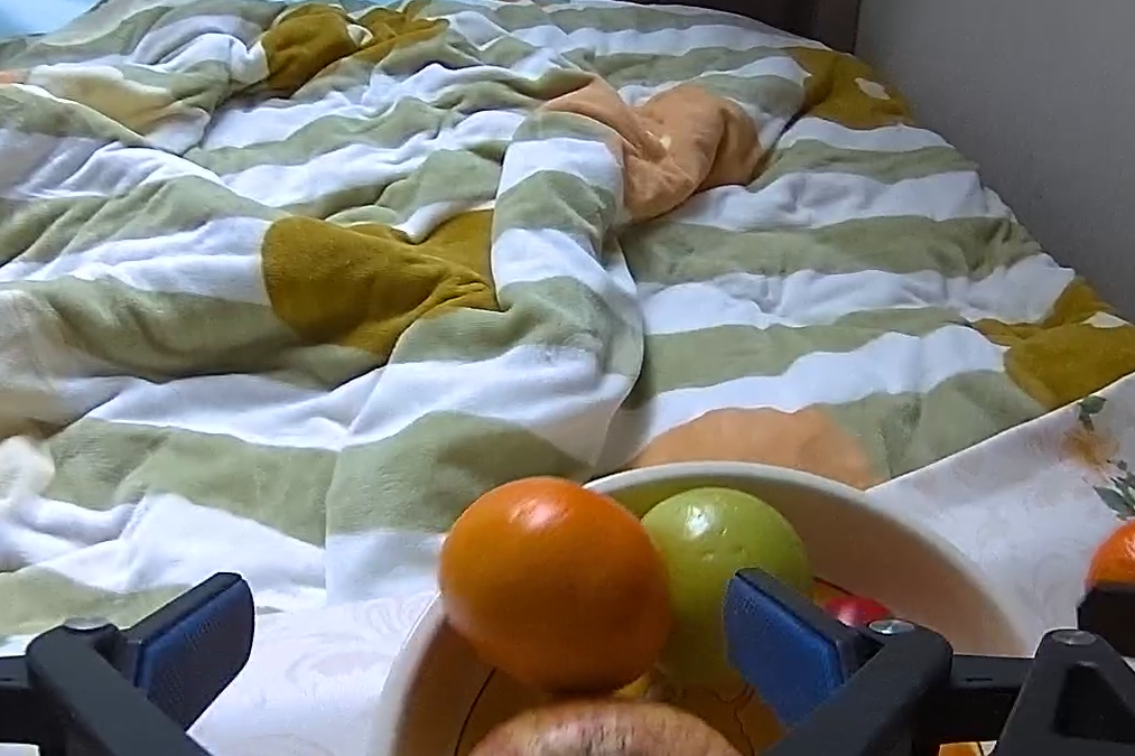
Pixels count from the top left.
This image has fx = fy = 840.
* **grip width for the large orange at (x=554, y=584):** 5.4 cm.
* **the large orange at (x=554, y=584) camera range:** 17.1 cm.
